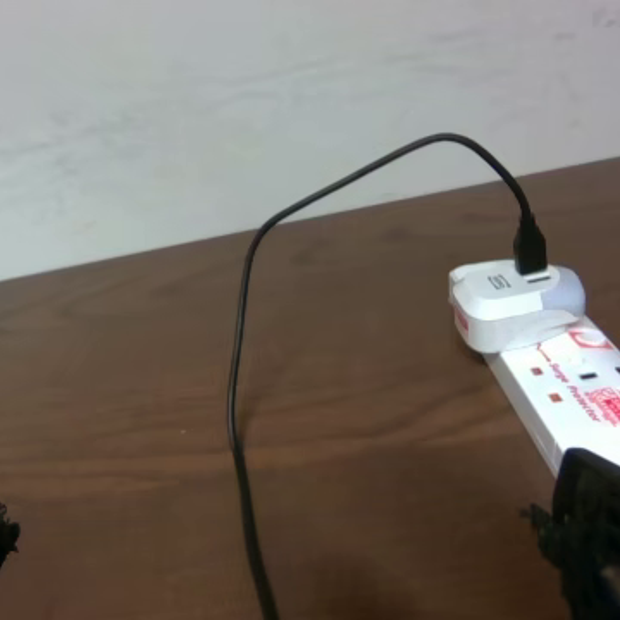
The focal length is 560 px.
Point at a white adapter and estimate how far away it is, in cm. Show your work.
Position in the image: (515, 309)
Endpoints: (455, 314), (581, 287)
Apparent size = √((581 - 455)² + (314 - 287)²) = 129 px
Real size ≈ 7.1 cm
Depth = focal length · real size / apparent size = 560 · 7.1 / 129 = 30.8 cm
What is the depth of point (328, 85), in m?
0.54
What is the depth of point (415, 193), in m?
0.60
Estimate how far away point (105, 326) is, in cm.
51.0
